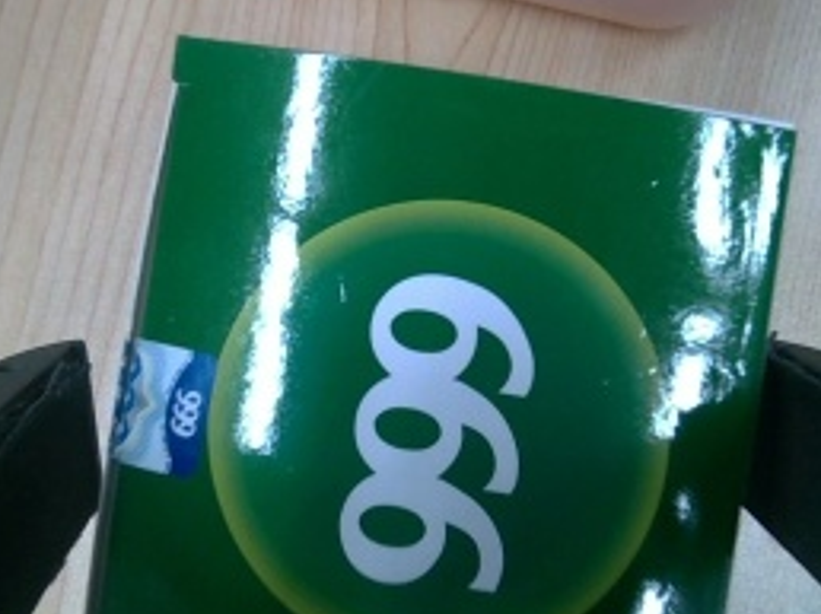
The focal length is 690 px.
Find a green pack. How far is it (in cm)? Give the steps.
Pixel: (434, 411)
Opposite edges: (125, 368), (746, 457)
Span in the image = sqrt((746 - 125)^2 + (457 - 368)^2) = 627 px
True span: about 6.8 cm
Depth = focal length * true span / span in the image = 690 * 6.8 / 627 = 7.5 cm
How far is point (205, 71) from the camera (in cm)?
8.3
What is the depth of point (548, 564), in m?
0.07
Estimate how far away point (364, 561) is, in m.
0.08
